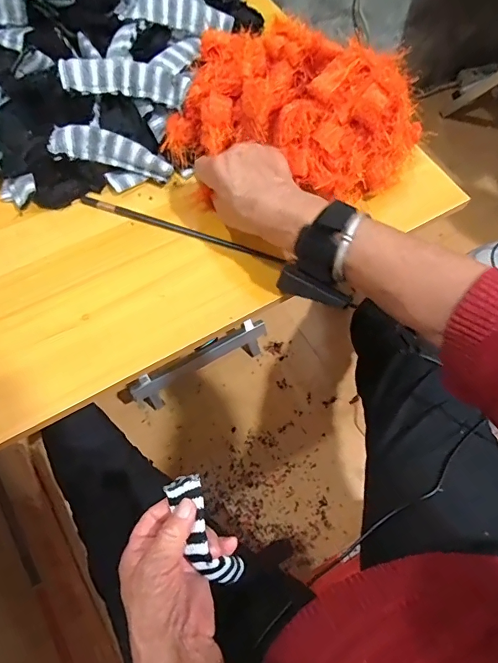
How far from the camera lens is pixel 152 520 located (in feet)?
1.187

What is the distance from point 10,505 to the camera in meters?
0.623

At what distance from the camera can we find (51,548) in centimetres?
68.0

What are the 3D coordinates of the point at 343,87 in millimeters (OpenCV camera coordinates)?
(87, -225, 402)

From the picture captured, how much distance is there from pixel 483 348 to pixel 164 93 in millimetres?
387

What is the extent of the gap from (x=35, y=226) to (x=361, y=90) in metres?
0.344

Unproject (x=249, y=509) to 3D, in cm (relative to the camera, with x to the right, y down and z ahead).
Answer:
(0.2, 32.3, 79.2)

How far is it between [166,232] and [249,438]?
0.508m

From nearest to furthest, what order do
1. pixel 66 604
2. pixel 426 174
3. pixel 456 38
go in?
pixel 426 174
pixel 66 604
pixel 456 38

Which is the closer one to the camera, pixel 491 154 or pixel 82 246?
pixel 82 246

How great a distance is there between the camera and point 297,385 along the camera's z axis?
0.894m

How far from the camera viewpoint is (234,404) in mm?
870

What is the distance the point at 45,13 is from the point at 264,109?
263mm

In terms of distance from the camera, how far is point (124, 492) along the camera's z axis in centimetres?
53.6

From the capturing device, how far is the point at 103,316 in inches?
16.35

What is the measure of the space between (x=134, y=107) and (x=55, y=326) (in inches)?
9.45

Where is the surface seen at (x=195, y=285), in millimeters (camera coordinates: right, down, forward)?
(-53, -45, 433)

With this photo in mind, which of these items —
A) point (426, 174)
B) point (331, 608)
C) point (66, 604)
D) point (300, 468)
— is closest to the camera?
point (331, 608)

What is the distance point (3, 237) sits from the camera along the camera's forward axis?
17.48 inches

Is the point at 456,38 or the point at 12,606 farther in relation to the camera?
the point at 456,38

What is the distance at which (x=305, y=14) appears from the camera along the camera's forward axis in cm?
83.0

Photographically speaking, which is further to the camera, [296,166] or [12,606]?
[12,606]

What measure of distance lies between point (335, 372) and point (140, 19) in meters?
0.680
